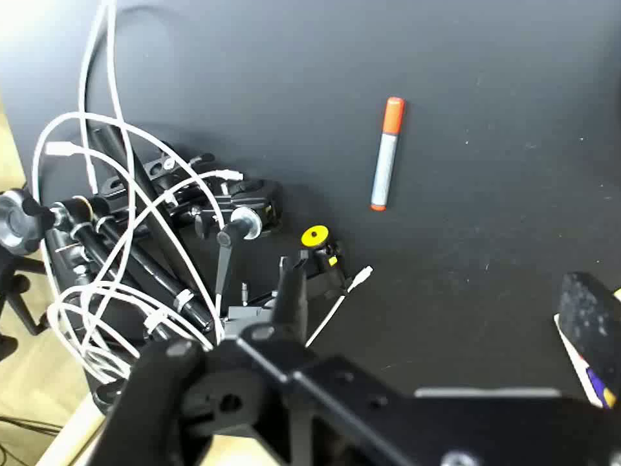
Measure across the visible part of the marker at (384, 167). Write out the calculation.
Actual size ≈ 13.4 cm
Opposite edges: (377, 210), (397, 97)
Size in the image = √((397 - 377)² + (210 - 97)²) = 115 px
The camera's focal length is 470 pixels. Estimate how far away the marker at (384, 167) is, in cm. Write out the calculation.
Depth = focal length · actual size / size in the image = 470 · 13.4 / 115 = 54.8 cm
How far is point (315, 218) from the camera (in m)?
0.599
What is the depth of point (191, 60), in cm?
54.1
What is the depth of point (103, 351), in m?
0.580
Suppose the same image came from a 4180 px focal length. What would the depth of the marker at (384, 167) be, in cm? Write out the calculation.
Depth = focal length · actual size / size in the image = 4180 · 13.4 / 115 = 487.1 cm
